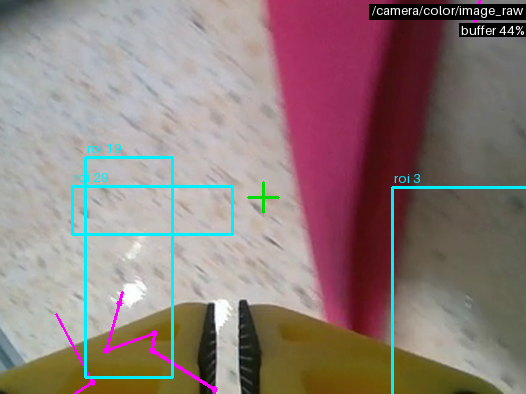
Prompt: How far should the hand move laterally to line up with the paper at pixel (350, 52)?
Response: right: 0.9 inches

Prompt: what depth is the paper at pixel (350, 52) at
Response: 4.1 inches

